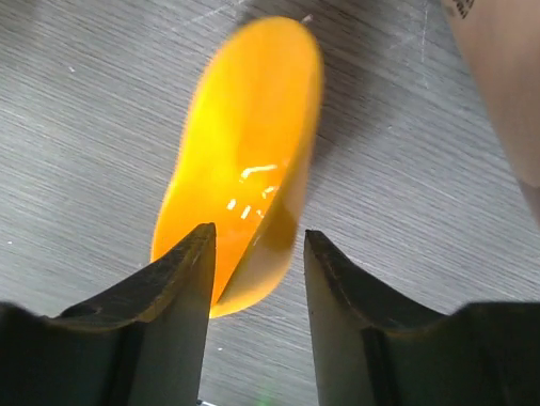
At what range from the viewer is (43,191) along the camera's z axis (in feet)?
0.67

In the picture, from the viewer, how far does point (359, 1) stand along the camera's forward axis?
0.418 ft

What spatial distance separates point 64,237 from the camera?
223mm

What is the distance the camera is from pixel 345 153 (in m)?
0.17

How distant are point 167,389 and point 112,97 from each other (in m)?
0.12

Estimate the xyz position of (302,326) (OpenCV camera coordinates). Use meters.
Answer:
(0.019, 0.071, 0.245)

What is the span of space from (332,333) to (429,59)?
9.8 centimetres

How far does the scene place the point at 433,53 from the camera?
13.5 centimetres

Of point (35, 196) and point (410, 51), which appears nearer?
point (410, 51)

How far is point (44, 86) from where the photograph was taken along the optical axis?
163mm

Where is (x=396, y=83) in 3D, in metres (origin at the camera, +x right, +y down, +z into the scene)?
(0.044, -0.041, 0.143)

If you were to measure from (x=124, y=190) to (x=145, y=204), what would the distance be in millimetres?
12

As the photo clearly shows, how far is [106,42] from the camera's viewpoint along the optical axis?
5.81 inches

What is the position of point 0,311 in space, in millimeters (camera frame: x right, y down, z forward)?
(-23, 9, 35)

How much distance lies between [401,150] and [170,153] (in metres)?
0.09

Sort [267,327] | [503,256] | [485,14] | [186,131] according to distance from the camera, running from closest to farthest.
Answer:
[485,14], [186,131], [503,256], [267,327]

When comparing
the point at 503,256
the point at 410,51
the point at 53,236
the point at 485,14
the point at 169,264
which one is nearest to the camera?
the point at 485,14

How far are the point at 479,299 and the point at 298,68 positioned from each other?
15.3cm

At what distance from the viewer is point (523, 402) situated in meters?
0.03

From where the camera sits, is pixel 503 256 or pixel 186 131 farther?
pixel 503 256

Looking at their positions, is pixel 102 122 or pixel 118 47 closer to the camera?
pixel 118 47

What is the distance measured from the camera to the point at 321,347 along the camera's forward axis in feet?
0.33

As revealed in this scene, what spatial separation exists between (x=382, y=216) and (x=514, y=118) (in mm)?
124
